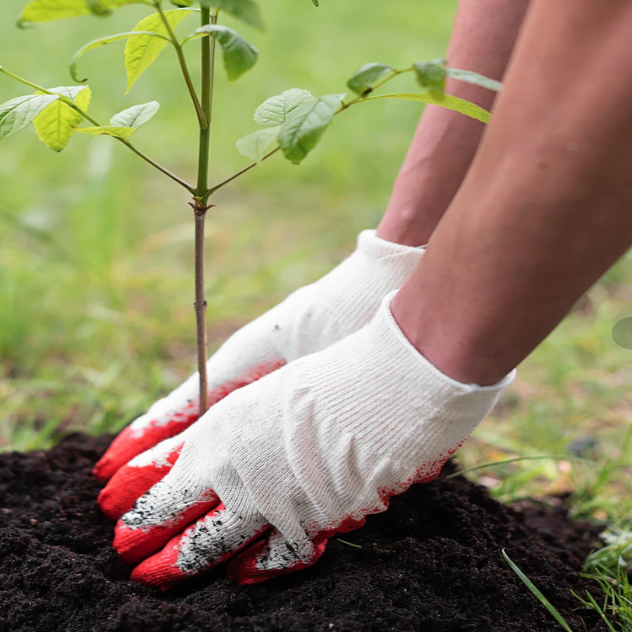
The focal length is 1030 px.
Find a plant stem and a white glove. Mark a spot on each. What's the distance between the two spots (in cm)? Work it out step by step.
Plant stem: at (201, 204), depth ≈ 48.0 cm
White glove: at (295, 458), depth ≈ 48.8 cm
Offset in the image plane ≈ 12.7 cm
Depth offset = 48.8 - 48.0 = 0.8 cm
Distance = sqrt(offset in the image plane^2 + depth offset^2) = sqrt(12.7^2 + 0.8^2) = 12.7 cm
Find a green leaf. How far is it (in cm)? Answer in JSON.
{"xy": [441, 102], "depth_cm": 43.5}
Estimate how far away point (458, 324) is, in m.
0.44
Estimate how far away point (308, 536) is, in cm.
50.3
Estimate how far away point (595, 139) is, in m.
0.39
